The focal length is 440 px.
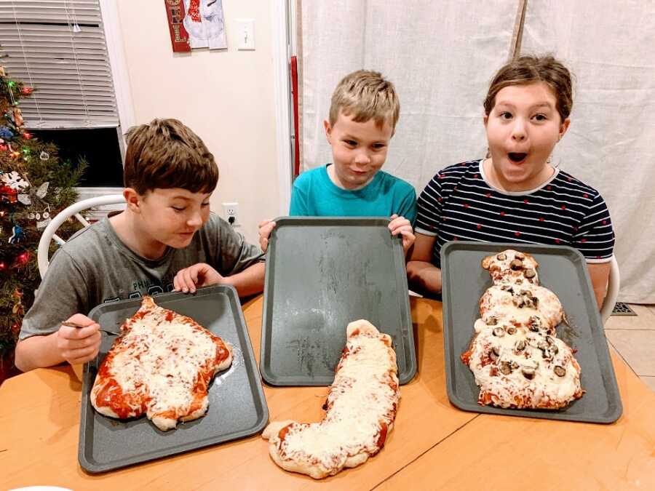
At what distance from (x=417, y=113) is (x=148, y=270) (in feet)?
5.04

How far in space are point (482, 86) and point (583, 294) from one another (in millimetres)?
1367

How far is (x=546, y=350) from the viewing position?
0.93 m

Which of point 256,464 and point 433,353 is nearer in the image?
point 256,464

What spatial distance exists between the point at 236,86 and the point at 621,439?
2202mm

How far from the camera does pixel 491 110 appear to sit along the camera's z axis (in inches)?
48.8

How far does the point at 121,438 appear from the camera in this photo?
0.84 metres

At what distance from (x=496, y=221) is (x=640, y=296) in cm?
203

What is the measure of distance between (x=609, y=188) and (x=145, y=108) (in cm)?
256

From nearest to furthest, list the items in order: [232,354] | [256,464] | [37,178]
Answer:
[256,464] → [232,354] → [37,178]

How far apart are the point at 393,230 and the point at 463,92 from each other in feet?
4.19

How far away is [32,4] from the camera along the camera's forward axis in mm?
2223

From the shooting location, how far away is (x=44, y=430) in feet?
2.85

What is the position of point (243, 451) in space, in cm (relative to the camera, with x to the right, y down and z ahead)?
(-16, 39, 84)

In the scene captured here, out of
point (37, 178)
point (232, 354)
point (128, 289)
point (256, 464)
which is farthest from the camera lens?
point (37, 178)

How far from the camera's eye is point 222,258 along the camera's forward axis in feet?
4.49

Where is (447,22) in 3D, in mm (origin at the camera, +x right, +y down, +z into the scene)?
(538, -999, 1983)

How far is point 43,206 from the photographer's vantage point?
80.4 inches

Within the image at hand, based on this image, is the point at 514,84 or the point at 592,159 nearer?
the point at 514,84

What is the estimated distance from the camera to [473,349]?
0.97 metres

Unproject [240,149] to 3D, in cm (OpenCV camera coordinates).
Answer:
(-50, -55, 253)

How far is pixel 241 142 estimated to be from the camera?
2.51 m
